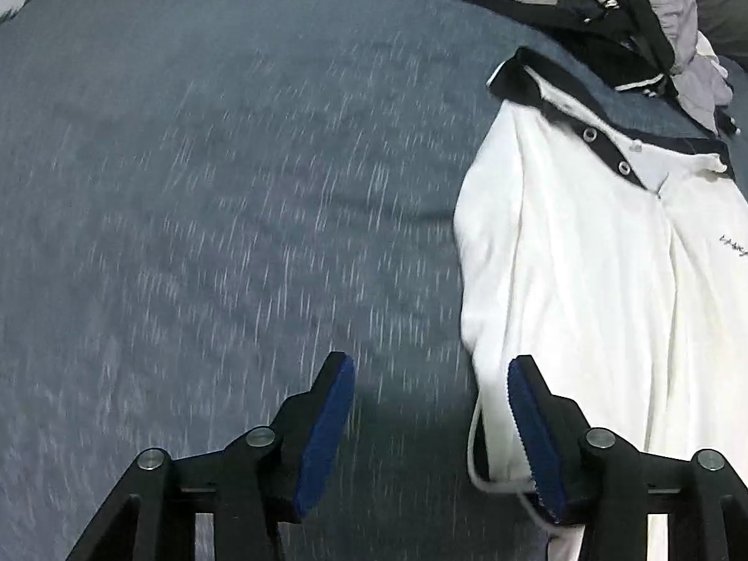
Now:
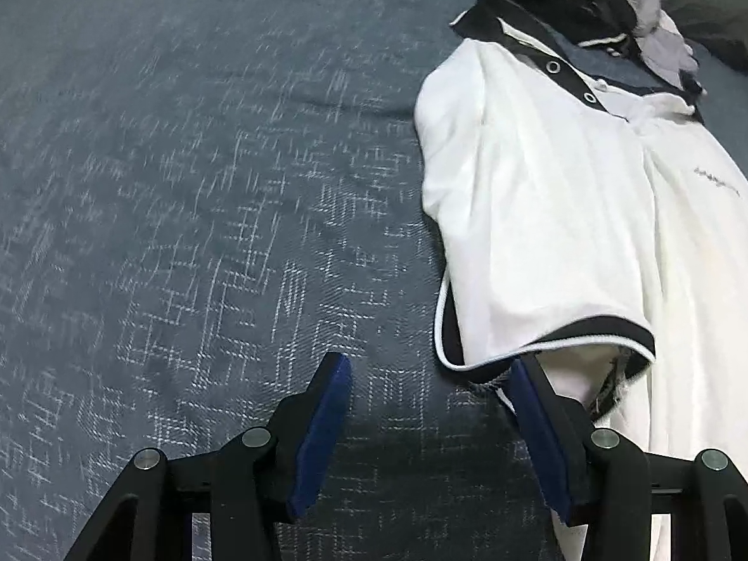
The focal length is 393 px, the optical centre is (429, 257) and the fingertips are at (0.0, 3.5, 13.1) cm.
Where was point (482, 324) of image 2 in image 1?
[507, 449]
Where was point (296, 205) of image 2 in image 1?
[347, 331]
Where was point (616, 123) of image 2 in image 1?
[647, 201]
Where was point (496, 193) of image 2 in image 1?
[526, 323]
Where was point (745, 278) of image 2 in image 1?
out of view
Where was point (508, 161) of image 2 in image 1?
[540, 282]
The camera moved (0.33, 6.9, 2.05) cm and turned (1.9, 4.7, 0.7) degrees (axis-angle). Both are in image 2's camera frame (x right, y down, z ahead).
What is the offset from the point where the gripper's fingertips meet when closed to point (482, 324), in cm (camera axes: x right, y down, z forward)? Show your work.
Same point in image 1: (507, 449)
Lens distortion: too large to triangulate
Estimated depth ≈ 14.2 cm
Right of the camera = (x − centre x) × depth ÷ focal length = (482 − 429) × 14.2 ÷ 393 = 1.9 cm
Down from the camera = (y − centre y) × depth ÷ focal length = (324 − 257) × 14.2 ÷ 393 = 2.4 cm
Offset = (right, down, depth) − fingertips = (1.9, 2.4, 14.2) − (0.0, 3.5, 13.1) = (1.9, -1.1, 1.1) cm
If I closed now, would that point be between the fingertips? maybe
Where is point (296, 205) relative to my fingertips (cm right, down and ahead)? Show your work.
Same point in image 1: (347, 331)
Lens distortion: small
Corrected for the turn = (347, 331) rotated by (-1.9, -4.7, -0.7) degrees = (313, 348)
Disparity in y = 348 − 205 = 143 px
Pixels from centre = 348 − 257 = 91 px
Depth = (focal length × move down − pixels from centre × move ahead) ÷ disparity = (393 × 6.9 − 91 × 2.05) ÷ 143 = (2711.7 − 186.55) ÷ 143 = 2525.15 ÷ 143 = 17.7 cm
Right of the camera ≈ -6.3 cm
Down from the camera ≈ -2.4 cm
Offset = (right, down, depth) − fingertips = (-6.3, -2.4, 17.7) − (0.0, 3.5, 13.1) = (-6.3, -5.9, 4.6) cm
If I closed now, would that point be between the fingertips? no
